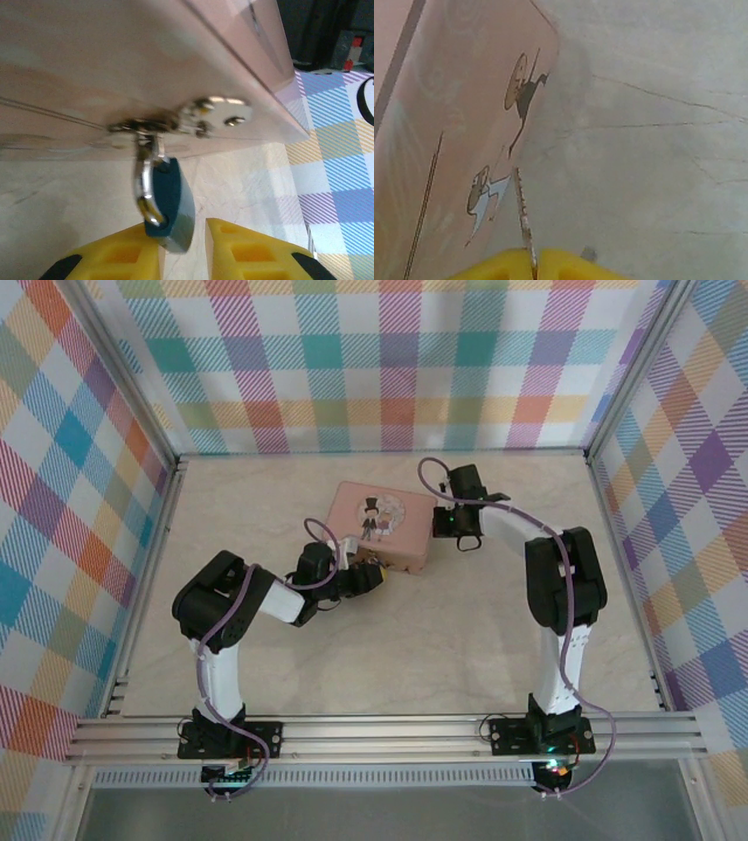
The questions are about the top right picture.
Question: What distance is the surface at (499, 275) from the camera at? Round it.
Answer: 3in

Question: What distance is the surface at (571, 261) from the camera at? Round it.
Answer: 3in

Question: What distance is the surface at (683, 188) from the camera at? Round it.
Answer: 5in

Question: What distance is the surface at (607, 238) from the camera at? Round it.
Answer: 5in

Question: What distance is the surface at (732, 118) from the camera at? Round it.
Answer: 5in

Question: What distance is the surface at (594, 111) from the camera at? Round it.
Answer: 5in

